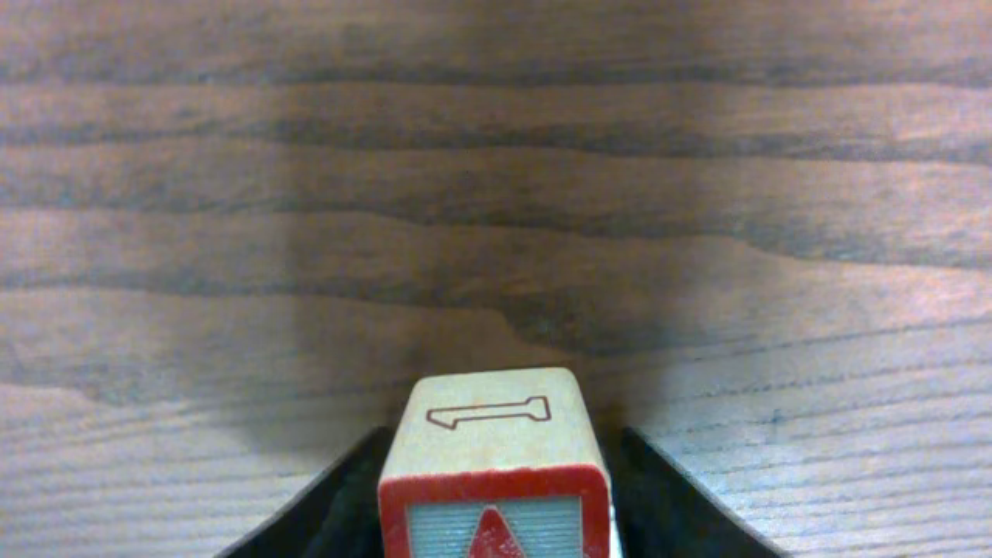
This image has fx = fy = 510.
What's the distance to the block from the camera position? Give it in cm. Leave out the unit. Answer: 6.4
